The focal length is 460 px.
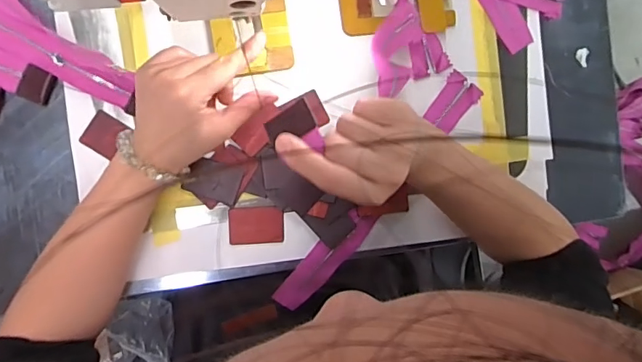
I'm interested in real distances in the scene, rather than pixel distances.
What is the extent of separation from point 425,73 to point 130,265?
1.085 feet

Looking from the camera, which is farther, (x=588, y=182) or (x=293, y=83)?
(x=588, y=182)

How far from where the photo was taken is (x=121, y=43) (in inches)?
16.57

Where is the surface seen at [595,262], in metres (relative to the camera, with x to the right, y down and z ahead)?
(0.242, 0.071, 0.407)

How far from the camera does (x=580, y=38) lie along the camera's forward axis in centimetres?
48.9

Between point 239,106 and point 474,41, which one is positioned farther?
point 474,41

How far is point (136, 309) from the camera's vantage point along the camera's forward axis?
0.590 meters

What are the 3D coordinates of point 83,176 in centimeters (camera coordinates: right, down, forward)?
(-21.8, -0.4, 42.4)

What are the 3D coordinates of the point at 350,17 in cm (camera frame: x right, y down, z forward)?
(2.8, -15.8, 44.6)

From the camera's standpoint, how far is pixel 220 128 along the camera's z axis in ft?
1.192

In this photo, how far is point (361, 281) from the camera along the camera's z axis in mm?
604

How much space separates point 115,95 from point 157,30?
7.0 cm

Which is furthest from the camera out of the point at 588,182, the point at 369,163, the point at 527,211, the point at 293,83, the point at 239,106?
the point at 588,182

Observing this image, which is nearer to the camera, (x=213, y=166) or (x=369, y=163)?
(x=369, y=163)

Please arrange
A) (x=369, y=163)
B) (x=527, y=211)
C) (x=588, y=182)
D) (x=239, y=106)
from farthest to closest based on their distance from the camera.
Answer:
1. (x=588, y=182)
2. (x=527, y=211)
3. (x=239, y=106)
4. (x=369, y=163)

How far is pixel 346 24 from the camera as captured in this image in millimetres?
448

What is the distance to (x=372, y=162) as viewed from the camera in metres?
0.304

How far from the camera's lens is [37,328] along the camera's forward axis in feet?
1.190

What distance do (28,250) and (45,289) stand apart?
0.243 ft

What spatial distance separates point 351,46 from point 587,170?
0.283 meters

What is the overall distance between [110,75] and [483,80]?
0.357m

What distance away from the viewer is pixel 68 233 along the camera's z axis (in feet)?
1.220

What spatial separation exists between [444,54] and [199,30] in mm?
239
